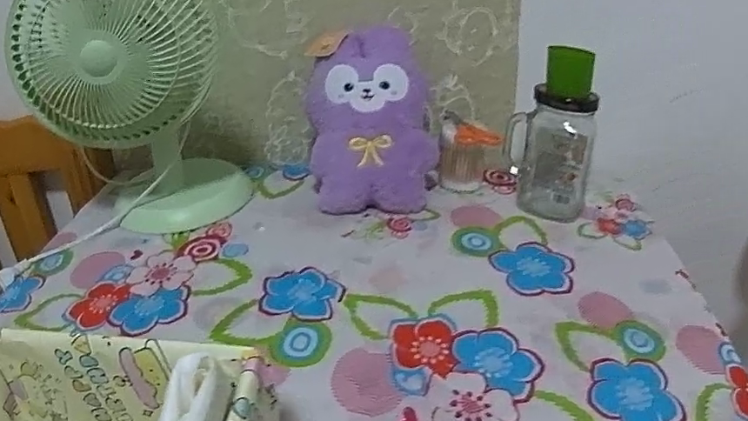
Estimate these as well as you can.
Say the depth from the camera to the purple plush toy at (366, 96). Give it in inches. Around 21.9 in.
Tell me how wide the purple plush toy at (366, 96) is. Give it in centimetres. Roughly 12.6 cm.
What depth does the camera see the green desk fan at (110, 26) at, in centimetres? About 41.1 cm from the camera.
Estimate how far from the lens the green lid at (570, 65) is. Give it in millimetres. 475 mm or so.
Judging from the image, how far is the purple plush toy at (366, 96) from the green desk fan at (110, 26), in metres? Around 0.279 m, point to point.
